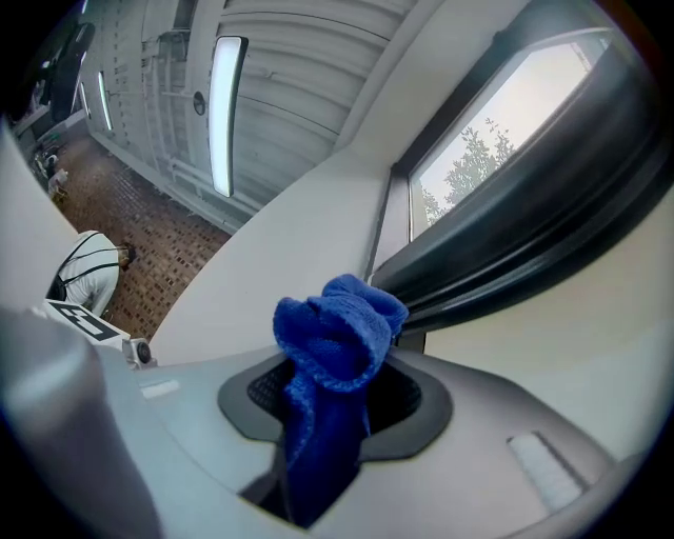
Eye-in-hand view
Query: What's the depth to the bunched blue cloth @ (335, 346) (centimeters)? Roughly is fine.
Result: Approximately 8 cm.
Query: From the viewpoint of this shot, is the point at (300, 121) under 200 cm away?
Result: Yes
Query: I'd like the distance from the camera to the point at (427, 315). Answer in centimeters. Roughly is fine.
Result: 17 cm from the camera.
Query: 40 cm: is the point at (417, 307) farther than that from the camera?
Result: No
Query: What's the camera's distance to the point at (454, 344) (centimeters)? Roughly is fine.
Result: About 17 cm.
